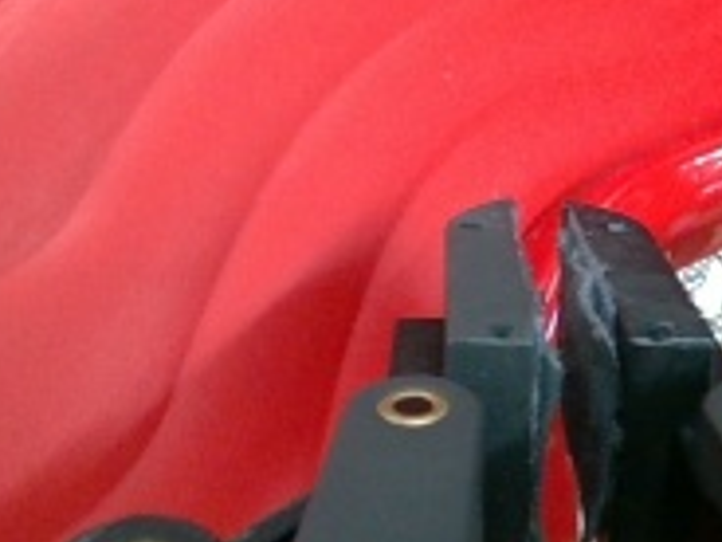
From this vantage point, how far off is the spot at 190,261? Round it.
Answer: 0.11 m
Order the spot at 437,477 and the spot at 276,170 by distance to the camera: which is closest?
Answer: the spot at 437,477
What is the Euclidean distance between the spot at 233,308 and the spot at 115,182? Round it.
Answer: 0.02 m
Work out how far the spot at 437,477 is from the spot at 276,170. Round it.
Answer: 0.06 m
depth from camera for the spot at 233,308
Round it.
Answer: 0.11 m
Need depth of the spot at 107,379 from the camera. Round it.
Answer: 0.10 m
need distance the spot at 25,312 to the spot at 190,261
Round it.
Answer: 0.02 m
